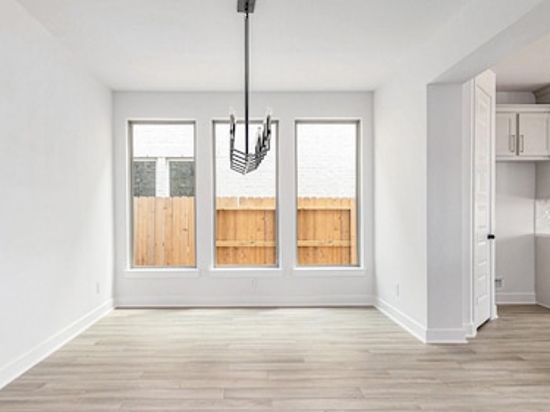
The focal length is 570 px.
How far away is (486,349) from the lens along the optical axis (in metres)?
4.75

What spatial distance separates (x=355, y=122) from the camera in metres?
7.24

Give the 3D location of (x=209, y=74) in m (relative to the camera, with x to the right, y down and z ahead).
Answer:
(-0.70, -1.39, 6.07)

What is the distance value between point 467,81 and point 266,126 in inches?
72.1

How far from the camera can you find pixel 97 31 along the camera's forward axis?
463 cm

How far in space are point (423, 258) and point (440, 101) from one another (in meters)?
1.39

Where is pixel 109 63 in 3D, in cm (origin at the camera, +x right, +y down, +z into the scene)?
(-163, -139, 561)

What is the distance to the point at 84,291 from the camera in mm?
5594

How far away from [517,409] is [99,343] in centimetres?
341

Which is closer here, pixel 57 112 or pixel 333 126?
pixel 57 112

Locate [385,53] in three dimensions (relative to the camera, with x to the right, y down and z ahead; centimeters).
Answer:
(102, -141, 538)

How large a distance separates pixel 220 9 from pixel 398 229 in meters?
2.98

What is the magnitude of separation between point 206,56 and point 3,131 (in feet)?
7.21

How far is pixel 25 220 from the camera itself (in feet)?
13.3

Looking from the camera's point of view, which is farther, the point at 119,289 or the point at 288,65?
the point at 119,289

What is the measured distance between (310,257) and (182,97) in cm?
253

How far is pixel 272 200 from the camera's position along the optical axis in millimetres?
7208

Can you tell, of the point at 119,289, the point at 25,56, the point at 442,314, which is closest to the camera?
the point at 25,56

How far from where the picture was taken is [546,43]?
5.32 m

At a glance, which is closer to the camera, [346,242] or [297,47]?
[297,47]

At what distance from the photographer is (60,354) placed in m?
4.55

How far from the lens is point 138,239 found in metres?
7.07

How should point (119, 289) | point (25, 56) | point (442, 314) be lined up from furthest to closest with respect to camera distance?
point (119, 289)
point (442, 314)
point (25, 56)
